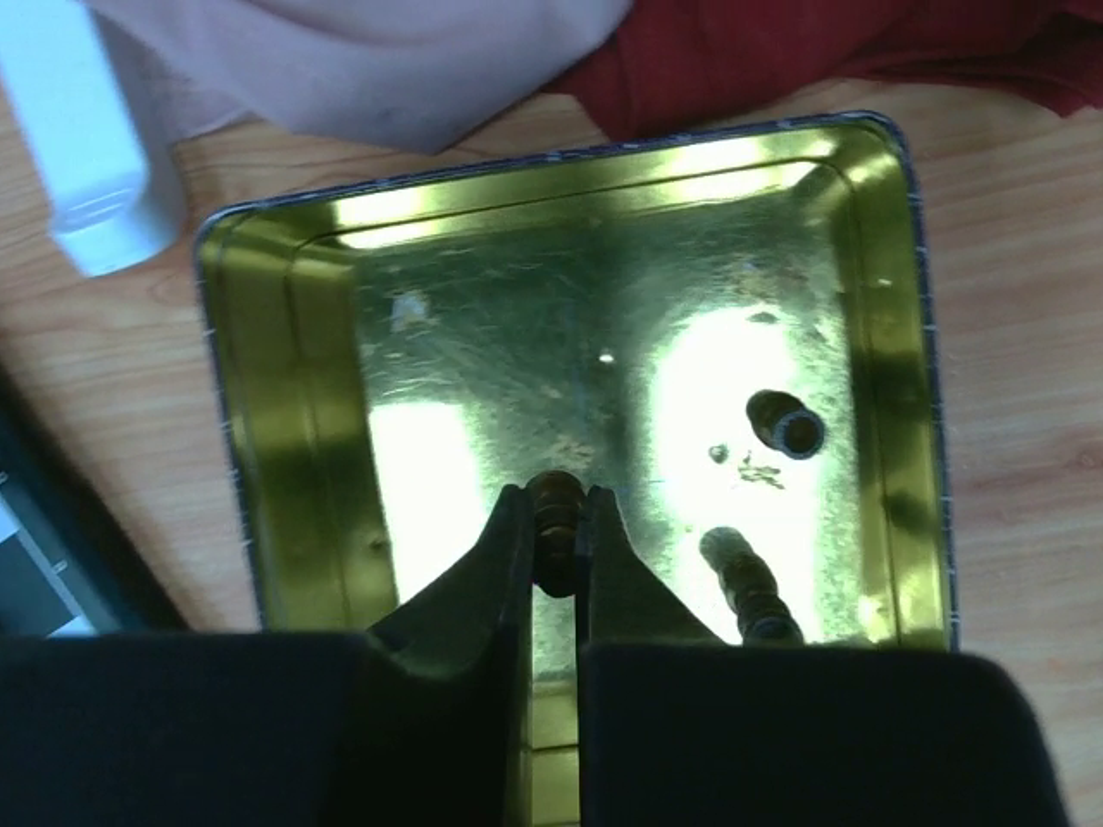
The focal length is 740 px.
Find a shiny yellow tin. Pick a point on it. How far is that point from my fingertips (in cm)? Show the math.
Where the fingertips would meet: pixel (566, 506), depth ≈ 14.9 cm
Shiny yellow tin: pixel (493, 323), depth ≈ 22.2 cm
Ahead = object depth − fingertip depth = 22.2 − 14.9 = 7.3 cm
Right of the fingertips ≈ -2.5 cm
Down from the fingertips ≈ -4.5 cm
Total distance = √(ahead² + right² + down²) = √(7.3² + (-2.5)² + (-4.5)²) = 8.9 cm
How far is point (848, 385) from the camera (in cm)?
21.8
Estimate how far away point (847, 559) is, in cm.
22.5
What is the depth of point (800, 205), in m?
0.214
